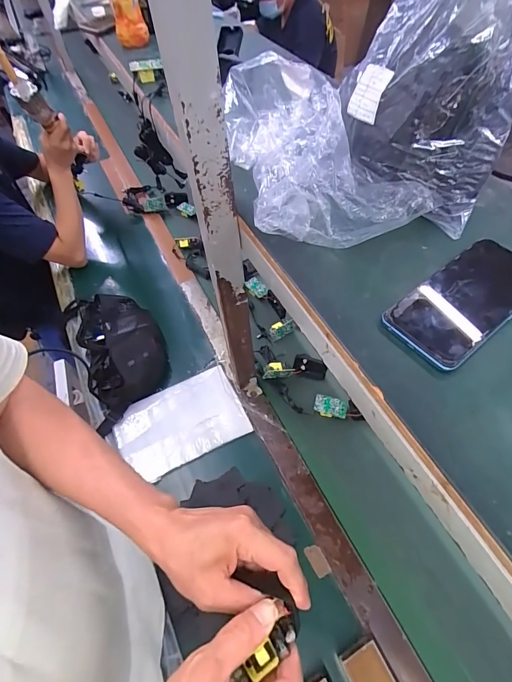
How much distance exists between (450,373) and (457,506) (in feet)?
0.320

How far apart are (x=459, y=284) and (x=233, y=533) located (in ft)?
1.015

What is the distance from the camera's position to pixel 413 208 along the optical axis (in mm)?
376

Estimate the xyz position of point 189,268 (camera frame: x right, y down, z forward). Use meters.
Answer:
(-0.191, -0.210, 1.040)

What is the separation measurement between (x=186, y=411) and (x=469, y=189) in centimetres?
63.1

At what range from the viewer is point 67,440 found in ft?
1.320

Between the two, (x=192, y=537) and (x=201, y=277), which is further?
(x=201, y=277)

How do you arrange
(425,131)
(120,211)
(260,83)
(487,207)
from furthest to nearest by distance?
(120,211), (260,83), (487,207), (425,131)

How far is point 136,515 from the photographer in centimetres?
37.5

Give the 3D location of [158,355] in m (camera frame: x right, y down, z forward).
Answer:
(-0.218, 0.031, 0.820)

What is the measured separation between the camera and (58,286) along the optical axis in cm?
102.2

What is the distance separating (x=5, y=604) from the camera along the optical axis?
11.16 inches

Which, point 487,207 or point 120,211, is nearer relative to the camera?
point 487,207

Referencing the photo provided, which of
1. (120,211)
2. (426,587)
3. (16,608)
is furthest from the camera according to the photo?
(120,211)

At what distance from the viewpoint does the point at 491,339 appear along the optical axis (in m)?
0.308

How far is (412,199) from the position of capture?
0.372 meters

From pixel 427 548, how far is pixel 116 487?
544 millimetres

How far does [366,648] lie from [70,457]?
47.7 cm

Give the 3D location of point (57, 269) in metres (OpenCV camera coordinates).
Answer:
(-0.569, -0.206, 1.038)

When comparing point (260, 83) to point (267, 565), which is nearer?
point (267, 565)

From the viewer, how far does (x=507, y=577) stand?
9.40 inches

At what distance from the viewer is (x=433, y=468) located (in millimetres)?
270

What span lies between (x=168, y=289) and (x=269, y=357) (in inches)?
14.67
